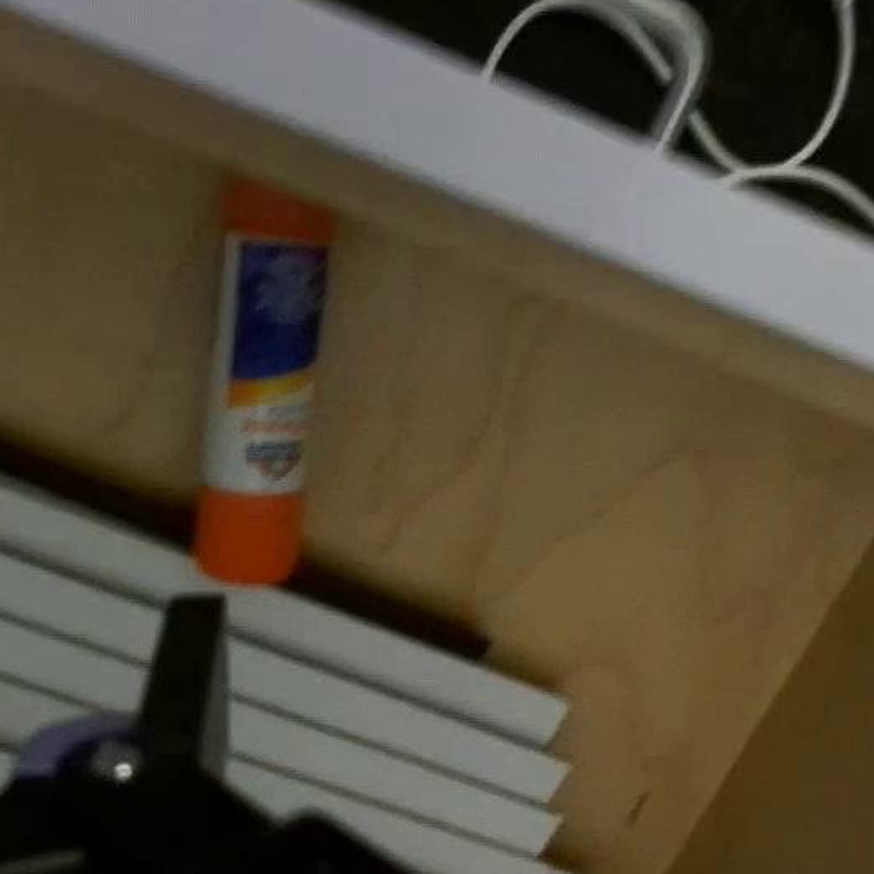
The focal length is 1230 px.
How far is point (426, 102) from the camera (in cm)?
20.5
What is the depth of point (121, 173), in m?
0.308
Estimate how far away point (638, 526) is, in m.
0.350
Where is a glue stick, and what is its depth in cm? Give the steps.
Pixel: (267, 384)
Edges: (220, 379), (314, 388)
Size in pixels = √((314 − 220)² + (388 − 379)²) = 94 px
True size ≈ 2.3 cm
Depth = focal length × true size / size in pixels = 1230 × 2.3 / 94 = 30.1 cm
